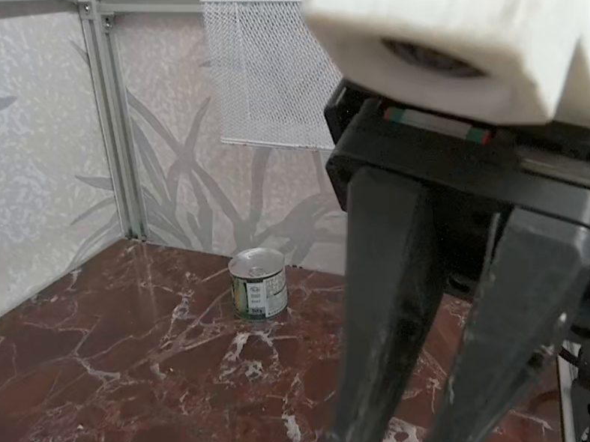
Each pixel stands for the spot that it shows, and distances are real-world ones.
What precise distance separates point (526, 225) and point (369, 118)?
5.2 cm

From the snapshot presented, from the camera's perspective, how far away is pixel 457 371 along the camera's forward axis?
11.2 centimetres

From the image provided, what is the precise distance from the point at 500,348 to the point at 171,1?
30.82 inches

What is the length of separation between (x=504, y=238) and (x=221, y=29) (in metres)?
0.659

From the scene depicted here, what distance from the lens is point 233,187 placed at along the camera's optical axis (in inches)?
34.94

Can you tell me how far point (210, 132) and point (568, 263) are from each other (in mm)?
797

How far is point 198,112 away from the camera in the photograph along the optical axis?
33.81 inches

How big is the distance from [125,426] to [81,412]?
57mm

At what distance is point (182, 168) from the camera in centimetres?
91.3

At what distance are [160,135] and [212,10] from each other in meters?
0.277

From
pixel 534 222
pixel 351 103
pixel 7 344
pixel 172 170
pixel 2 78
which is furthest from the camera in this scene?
pixel 172 170

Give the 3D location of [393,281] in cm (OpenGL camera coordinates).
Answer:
(2.5, -1.4, -12.3)

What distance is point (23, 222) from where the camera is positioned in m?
0.804

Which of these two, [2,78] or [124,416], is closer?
[124,416]

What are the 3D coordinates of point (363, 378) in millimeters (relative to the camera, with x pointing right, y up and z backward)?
(17, -35, -120)

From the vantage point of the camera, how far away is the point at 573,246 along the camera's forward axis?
0.351 ft

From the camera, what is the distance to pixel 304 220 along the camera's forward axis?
85.2 cm

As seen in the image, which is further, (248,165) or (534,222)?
(248,165)

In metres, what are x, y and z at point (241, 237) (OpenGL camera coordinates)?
(-0.087, -0.025, -0.918)

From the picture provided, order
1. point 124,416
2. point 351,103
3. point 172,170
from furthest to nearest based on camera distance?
point 172,170
point 124,416
point 351,103

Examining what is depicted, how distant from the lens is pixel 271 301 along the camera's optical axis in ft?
2.228

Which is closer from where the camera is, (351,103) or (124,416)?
(351,103)

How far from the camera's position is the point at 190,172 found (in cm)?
91.0
